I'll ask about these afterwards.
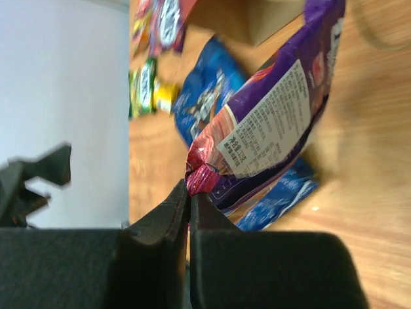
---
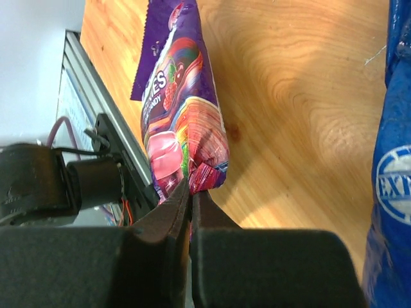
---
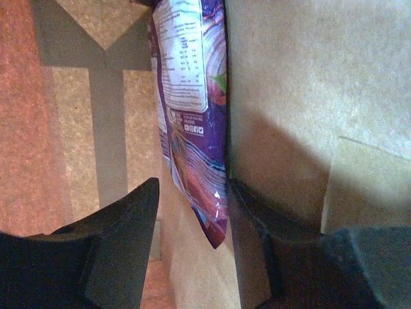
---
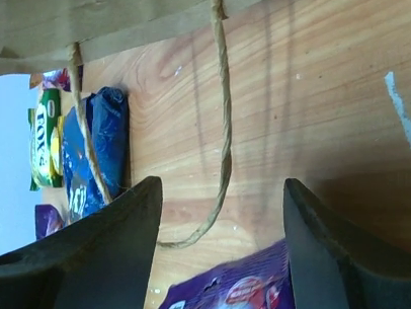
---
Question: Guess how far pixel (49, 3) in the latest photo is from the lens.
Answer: approx. 196 millimeters

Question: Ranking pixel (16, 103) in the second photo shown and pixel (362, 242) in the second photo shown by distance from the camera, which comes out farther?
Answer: pixel (16, 103) in the second photo shown

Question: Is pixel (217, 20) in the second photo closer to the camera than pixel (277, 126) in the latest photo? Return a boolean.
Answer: false

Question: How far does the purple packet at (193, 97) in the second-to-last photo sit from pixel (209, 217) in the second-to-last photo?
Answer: approx. 75 millimeters

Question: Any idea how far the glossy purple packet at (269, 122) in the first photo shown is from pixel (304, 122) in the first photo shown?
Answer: approx. 33 millimeters

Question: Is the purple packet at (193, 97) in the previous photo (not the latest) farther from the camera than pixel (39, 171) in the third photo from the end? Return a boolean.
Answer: false

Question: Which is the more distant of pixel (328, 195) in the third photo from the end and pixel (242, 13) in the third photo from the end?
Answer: pixel (242, 13) in the third photo from the end

